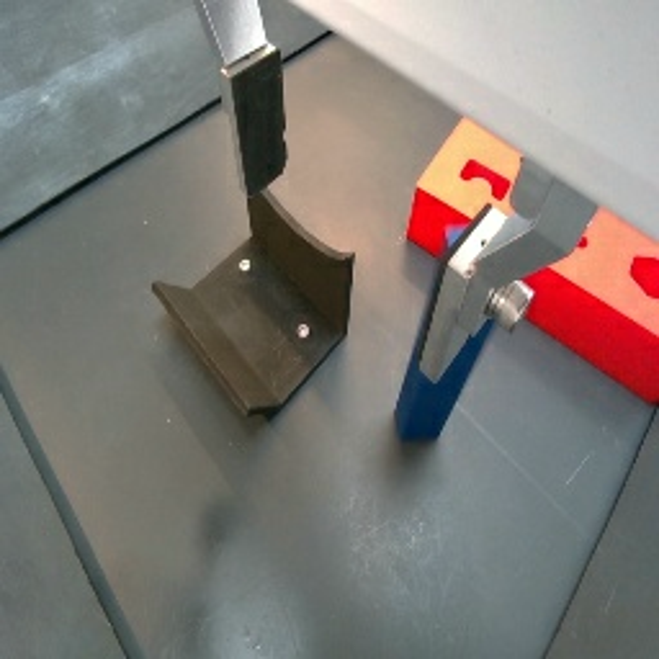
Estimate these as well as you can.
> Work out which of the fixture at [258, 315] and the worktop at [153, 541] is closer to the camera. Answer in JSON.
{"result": "worktop"}
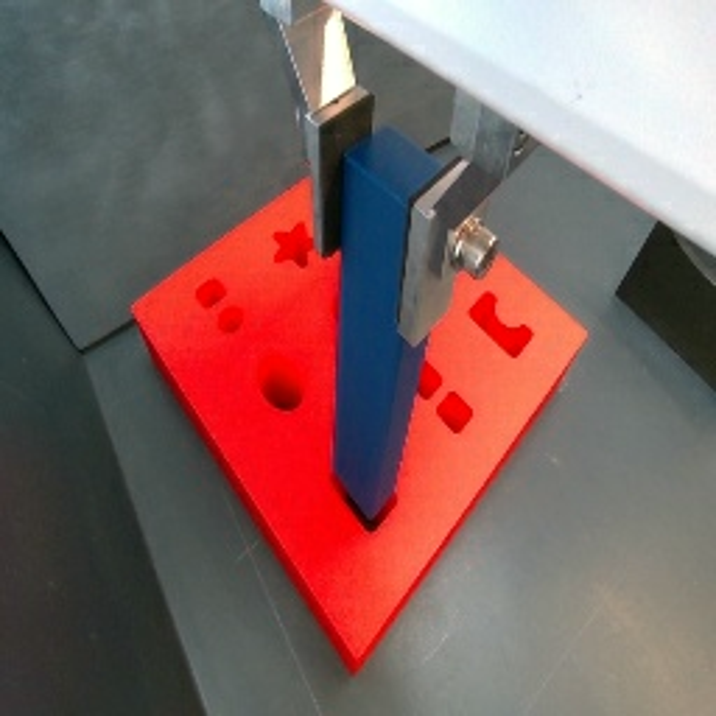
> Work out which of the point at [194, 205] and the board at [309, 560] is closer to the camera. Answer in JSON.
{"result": "board at [309, 560]"}
